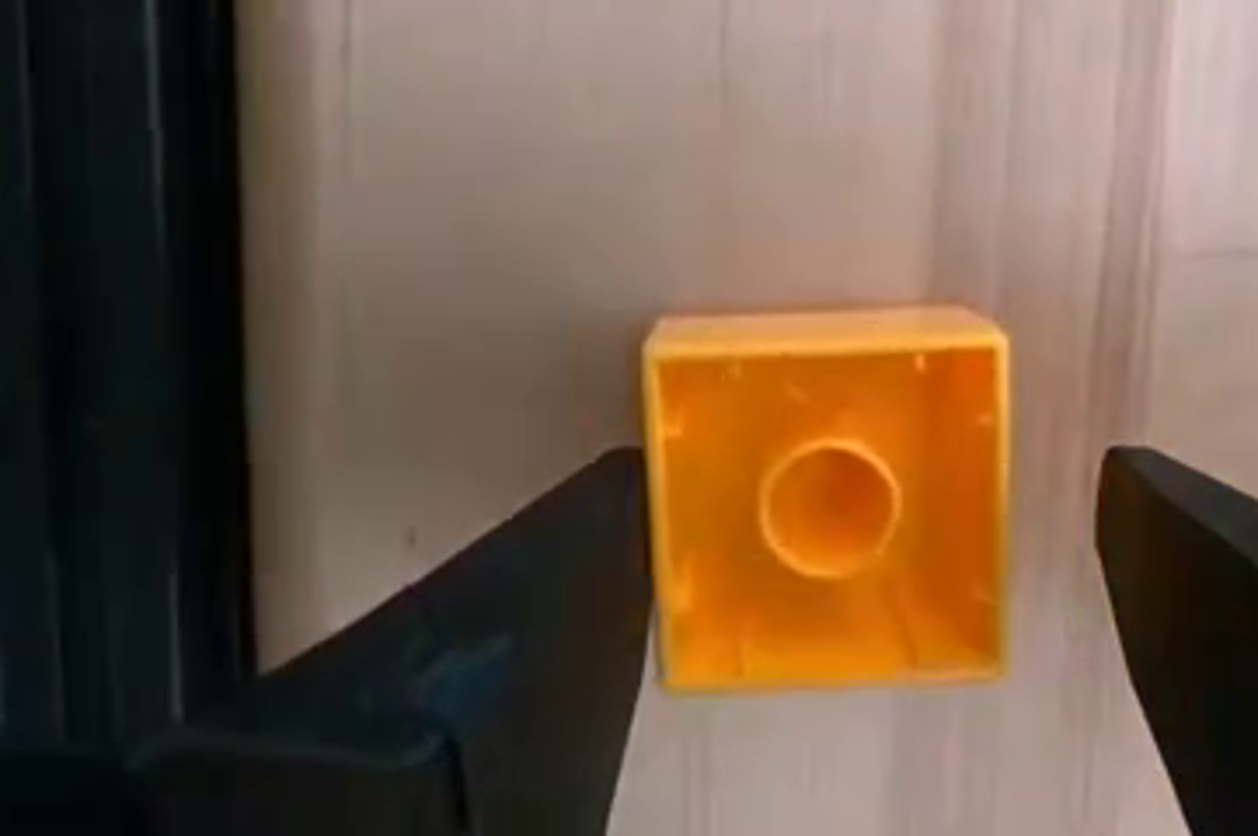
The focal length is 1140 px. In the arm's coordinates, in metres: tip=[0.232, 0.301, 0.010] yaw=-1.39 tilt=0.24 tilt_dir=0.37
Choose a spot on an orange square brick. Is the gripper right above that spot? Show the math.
Orange square brick: at (834, 496)
Going straight down, the gripper lands at: (894, 504)
Gap right in the image ≈ -0.006 m
Gap up in the image ≈ 0.003 m
Image right, in the arm's axes = (cos(yaw), sin(yaw)) = (cos(-1.39), sin(-1.39)) = (0.180, -0.984)
Image up, in the arm's axes = (-sin(yaw), cos(yaw)) = (0.984, 0.180)
Move = gap right · image right + gap up · image up = -0.006 · (0.180, -0.984) + 0.003 · (0.984, 0.180) = (0.002, 0.006) m
New position = tip + move = (0.232, 0.301) + (0.002, 0.006) = (0.234, 0.307) m
Distance to move = √(0.002² + 0.006²) = 0.006 m
Lined up (within 0.02 m)? 0.006 < 0.02, so yes
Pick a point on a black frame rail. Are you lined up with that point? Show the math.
Black frame rail: at (92, 207)
Going straight down, the gripper lands at: (894, 504)
Gap right in the image ≈ -0.083 m
Gap up in the image ≈ 0.028 m
Image right, in the arm's axes = (cos(yaw), sin(yaw)) = (cos(-1.39), sin(-1.39)) = (0.180, -0.984)
Image up, in the arm's axes = (-sin(yaw), cos(yaw)) = (0.984, 0.180)
Move = gap right · image right + gap up · image up = -0.083 · (0.180, -0.984) + 0.028 · (0.984, 0.180) = (0.013, 0.087) m
New position = tip + move = (0.232, 0.301) + (0.013, 0.087) = (0.245, 0.388) m
Distance to move = √(0.013² + 0.087²) = 0.088 m
Lined up (within 0.02 m)? 0.088 ≥ 0.02, so no
